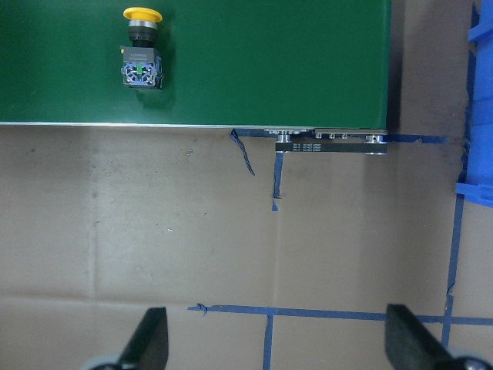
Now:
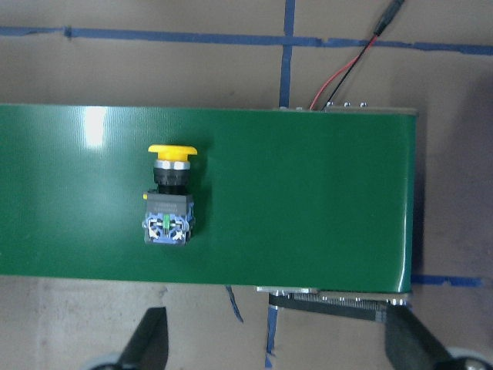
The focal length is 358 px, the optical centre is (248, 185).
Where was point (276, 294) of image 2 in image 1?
[280, 140]
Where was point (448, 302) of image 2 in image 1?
[419, 156]
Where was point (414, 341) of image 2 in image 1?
on the gripper
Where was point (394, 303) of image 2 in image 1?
[372, 137]
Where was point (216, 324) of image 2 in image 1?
[232, 178]
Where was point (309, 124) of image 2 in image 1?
out of view
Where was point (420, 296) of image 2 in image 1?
[397, 152]
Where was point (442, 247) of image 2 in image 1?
[415, 112]
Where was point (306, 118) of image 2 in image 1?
out of view
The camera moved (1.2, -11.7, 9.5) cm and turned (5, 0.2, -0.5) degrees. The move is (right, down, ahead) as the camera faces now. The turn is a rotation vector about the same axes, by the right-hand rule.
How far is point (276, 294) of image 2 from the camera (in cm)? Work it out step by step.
Same point in image 1: (280, 140)
Lens distortion: small
Without the rotation = (280, 140) rotated by (-5, -0.2, 0.5) degrees = (279, 172)
Disparity in y = 172 - 294 = -122 px
Pixels from centre = 172 - 185 = -13 px
Depth = (focal length * move down - pixels from centre * move ahead) / disparity = (358 * (-11.7) - (-13) * 9.5) / (-122) = (-4188.6 - (-123.5)) / (-122) = -4065.1 / (-122) = 33.3 cm
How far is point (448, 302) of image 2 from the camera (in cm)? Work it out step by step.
Same point in image 1: (419, 156)
Lens distortion: small
Without the rotation = (419, 156) rotated by (-5, -0.2, 0.5) degrees = (417, 189)
Disparity in y = 189 - 302 = -113 px
Pixels from centre = 189 - 185 = 4 px
Depth = (focal length * move down - pixels from centre * move ahead) / disparity = (358 * (-11.7) - 4 * 9.5) / (-113) = (-4188.6 - 38) / (-113) = -4226.6 / (-113) = 37.4 cm
